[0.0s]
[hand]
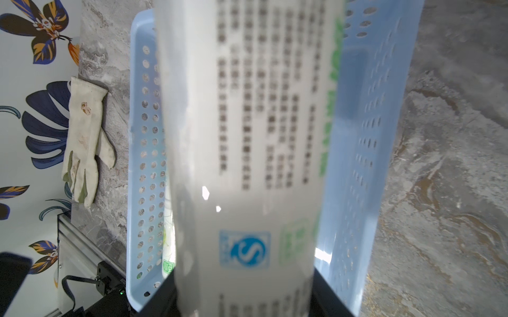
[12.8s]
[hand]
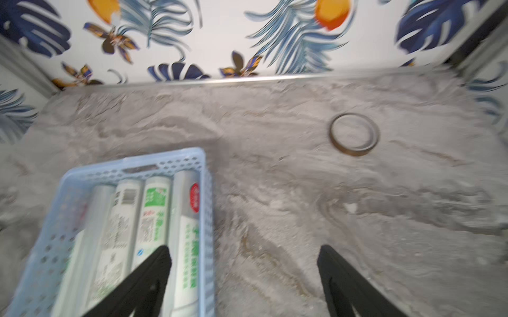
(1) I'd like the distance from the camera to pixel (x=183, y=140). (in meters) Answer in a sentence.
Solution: I'd estimate 0.428 metres.
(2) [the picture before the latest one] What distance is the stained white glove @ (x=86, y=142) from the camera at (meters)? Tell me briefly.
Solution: Around 0.386 metres.
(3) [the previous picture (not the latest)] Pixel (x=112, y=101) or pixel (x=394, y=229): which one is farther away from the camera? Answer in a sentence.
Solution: Pixel (x=112, y=101) is further away.
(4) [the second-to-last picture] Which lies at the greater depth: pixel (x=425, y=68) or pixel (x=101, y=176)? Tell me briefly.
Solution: Probably pixel (x=101, y=176).
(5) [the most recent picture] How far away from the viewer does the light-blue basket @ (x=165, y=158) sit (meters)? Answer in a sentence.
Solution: The camera is 0.326 metres from the light-blue basket @ (x=165, y=158).
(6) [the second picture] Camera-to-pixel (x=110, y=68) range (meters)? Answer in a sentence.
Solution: Its depth is about 0.536 metres.
